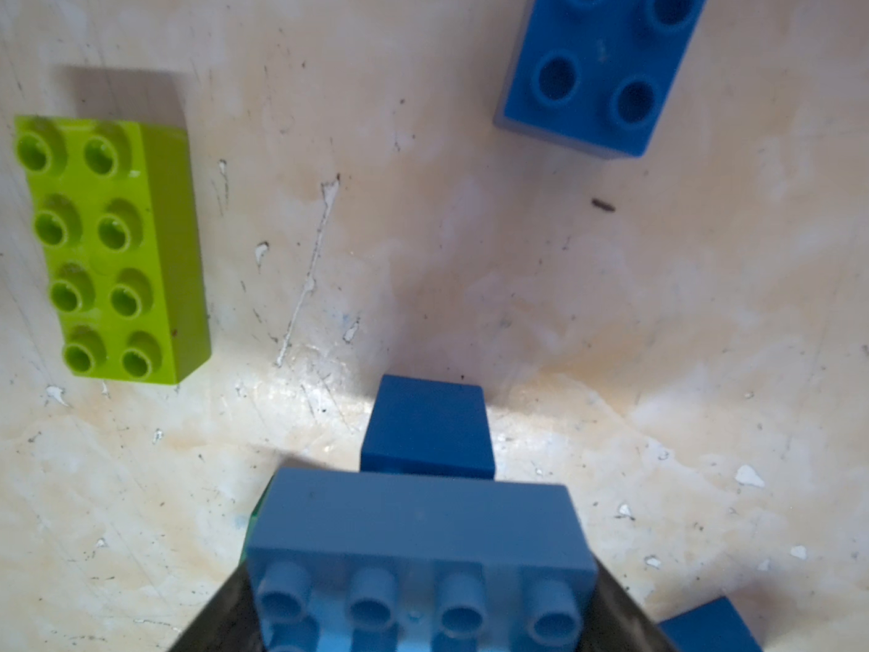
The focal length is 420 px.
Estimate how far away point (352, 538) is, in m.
0.077
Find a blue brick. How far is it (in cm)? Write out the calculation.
Position in the image: (603, 43)
Edges: (526, 28), (675, 73)
Size in pixels = √((675 − 526)² + (73 − 28)²) = 156 px
Actual size ≈ 3.1 cm
Distance from the camera = focal length × actual size / size in pixels = 420 × 3.1 / 156 = 8.3 cm
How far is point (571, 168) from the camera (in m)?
0.109
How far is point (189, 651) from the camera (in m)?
0.068
